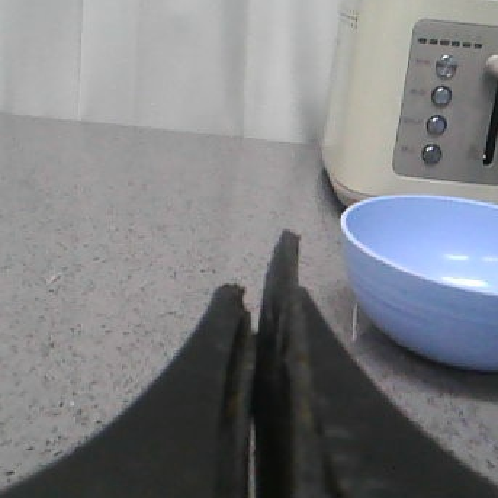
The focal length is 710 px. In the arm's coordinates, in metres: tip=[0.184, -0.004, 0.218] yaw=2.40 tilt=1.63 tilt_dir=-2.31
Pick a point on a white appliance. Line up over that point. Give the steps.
White appliance: pixel (446, 61)
Spot straight below the gripper: below the picture
Gap right in the picture: about 0.129 m
Gap up in the picture: about 0.384 m
Picture right, in the arm's axes = (cos(yaw), sin(yaw)) = (cos(2.40), sin(2.40)) = (-0.737, 0.675)
Picture up, in the arm's axes = (-sin(yaw), cos(yaw)) = (-0.675, -0.737)
Move = gap right * picture right + gap up * picture up = 0.129 * (-0.737, 0.675) + 0.384 * (-0.675, -0.737) = (-0.354, -0.196) m
New position = tip + move = (0.184, -0.004) + (-0.354, -0.196) = (-0.170, -0.200) m
Distance to move = sqrt((-0.354)^2 + (-0.196)^2) = 0.405 m
Lined up before the move (within 0.02 m)? 0.405 >= 0.02, so no
